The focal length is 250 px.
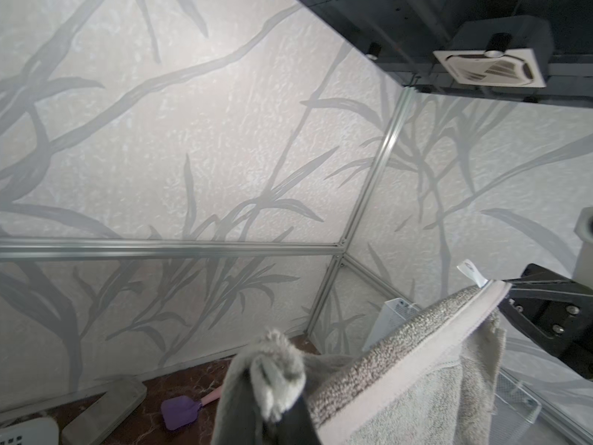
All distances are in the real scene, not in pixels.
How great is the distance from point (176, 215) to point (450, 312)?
1.790 feet

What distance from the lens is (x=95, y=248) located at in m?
0.468

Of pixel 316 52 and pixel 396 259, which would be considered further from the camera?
pixel 396 259

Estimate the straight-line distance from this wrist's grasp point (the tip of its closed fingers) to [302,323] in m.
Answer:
1.065

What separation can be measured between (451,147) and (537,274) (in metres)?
0.579

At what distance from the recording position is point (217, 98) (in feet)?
1.679

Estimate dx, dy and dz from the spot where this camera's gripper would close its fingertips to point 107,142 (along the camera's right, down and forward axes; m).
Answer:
(-0.337, -0.187, 0.331)

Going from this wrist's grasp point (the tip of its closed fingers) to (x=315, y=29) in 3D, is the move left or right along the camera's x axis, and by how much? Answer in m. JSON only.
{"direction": "right", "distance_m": 0.052}

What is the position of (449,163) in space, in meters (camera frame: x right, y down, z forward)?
(0.439, -0.161, 0.776)

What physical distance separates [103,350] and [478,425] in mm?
743

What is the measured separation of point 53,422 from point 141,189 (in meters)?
0.436

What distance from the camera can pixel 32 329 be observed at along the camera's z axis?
0.467 m

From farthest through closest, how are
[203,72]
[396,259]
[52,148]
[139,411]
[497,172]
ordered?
[396,259] > [497,172] > [139,411] > [203,72] > [52,148]

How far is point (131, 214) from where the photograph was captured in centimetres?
49.9

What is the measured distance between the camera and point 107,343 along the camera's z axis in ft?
1.907

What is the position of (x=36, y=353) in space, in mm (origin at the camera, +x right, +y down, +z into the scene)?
(-566, 266, 489)

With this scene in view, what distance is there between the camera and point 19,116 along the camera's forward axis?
0.343 meters

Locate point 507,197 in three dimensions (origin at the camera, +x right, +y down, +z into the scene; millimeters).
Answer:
(525, -59, 681)

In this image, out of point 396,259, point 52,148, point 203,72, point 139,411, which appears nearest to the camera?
point 52,148

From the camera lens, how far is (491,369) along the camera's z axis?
259 mm

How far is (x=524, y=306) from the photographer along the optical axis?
28.6cm

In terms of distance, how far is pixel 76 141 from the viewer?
1.303 feet

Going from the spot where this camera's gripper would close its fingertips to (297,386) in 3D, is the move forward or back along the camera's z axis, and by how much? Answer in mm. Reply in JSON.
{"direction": "back", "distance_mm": 23}

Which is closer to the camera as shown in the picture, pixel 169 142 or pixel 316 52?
pixel 169 142

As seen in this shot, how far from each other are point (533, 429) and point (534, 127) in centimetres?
64.1

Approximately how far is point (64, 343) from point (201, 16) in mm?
707

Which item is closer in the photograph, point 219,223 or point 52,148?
point 52,148
